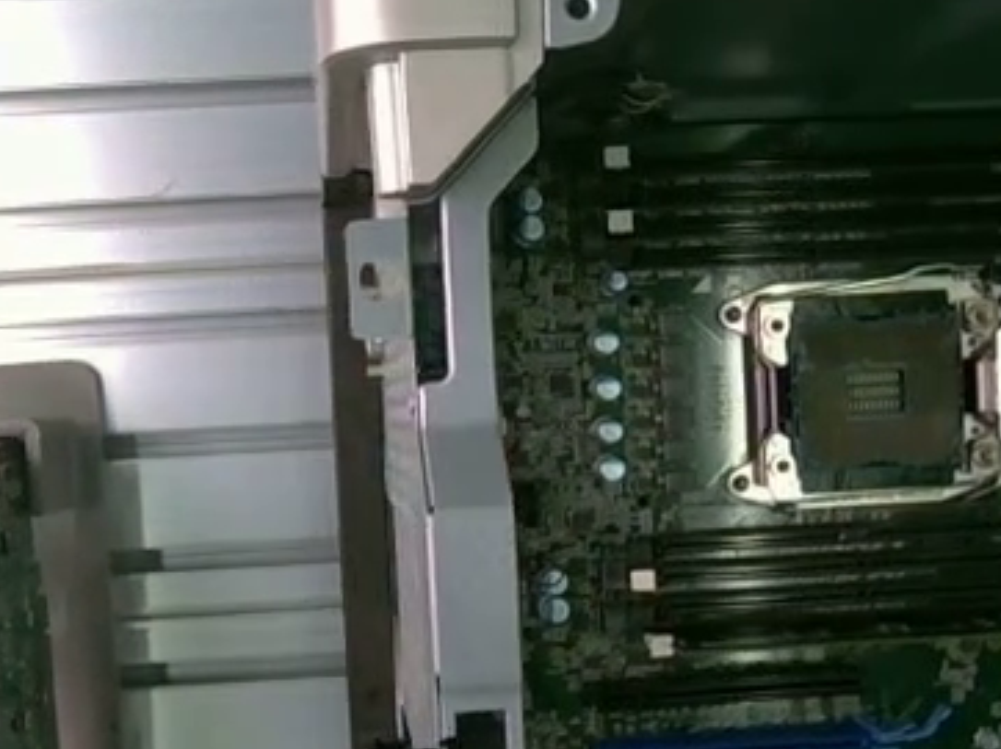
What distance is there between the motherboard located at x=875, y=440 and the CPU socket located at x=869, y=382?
1.9 centimetres.

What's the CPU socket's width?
8.2 centimetres.

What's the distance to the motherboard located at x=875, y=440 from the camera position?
36.2 centimetres.

